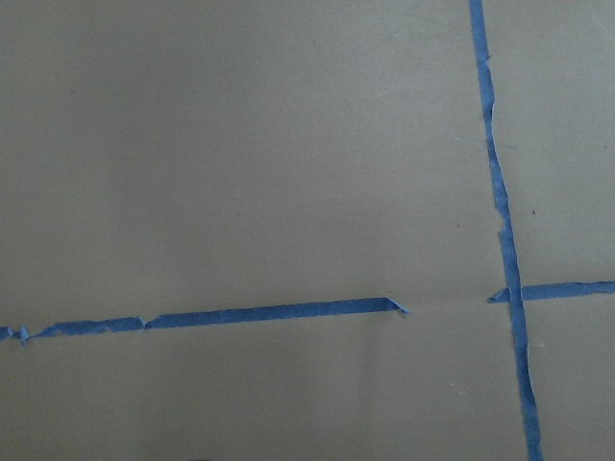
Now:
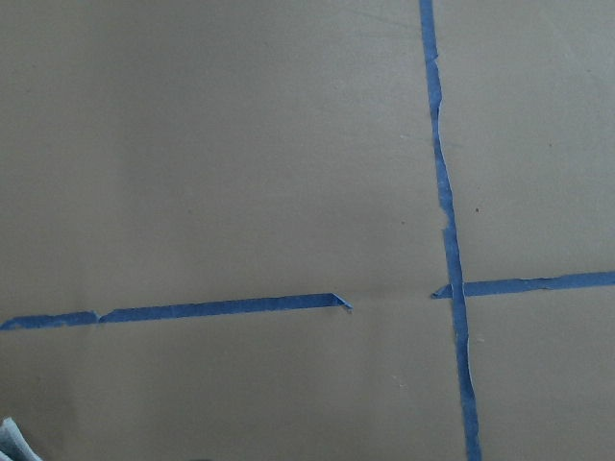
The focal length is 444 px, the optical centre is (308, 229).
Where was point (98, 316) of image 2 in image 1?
[144, 322]
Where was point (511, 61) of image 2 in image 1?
[563, 63]
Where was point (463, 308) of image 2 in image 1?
[522, 313]
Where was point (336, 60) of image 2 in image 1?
[386, 62]
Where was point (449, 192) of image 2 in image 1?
[504, 194]
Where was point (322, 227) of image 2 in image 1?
[374, 229]
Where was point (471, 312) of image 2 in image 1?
[530, 317]
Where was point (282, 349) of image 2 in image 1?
[336, 355]
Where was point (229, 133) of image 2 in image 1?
[277, 134]
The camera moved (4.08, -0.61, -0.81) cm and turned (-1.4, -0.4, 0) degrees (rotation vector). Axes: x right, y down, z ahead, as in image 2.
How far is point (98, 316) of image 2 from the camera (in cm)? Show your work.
In image 1: (144, 322)
Lens distortion: small
Corrected for the turn = (144, 322) rotated by (1.4, 0.4, 0) degrees = (148, 311)
Disparity in x = 148 − 98 = 50 px
Pixels from centre = 148 − 308 = -160 px
Depth = (focal length × move right − pixels from centre × move ahead) / disparity = (444 × 4.08 − (-160) × (-0.81)) / 50 = (1811.52 − 129.6) / 50 = 1681.92 / 50 = 33.6 cm
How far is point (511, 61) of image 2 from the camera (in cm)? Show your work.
In image 1: (563, 63)
Lens distortion: small
Corrected for the turn = (563, 63) rotated by (1.4, 0.4, 0) degrees = (570, 50)
Disparity in x = 570 − 511 = 59 px
Pixels from centre = 570 − 308 = 262 px
Depth = (focal length × move right − pixels from centre × move ahead) / disparity = (444 × 4.08 − 262 × (-0.81)) / 59 = (1811.52 − (-212.22)) / 59 = 2023.74 / 59 = 34.3 cm
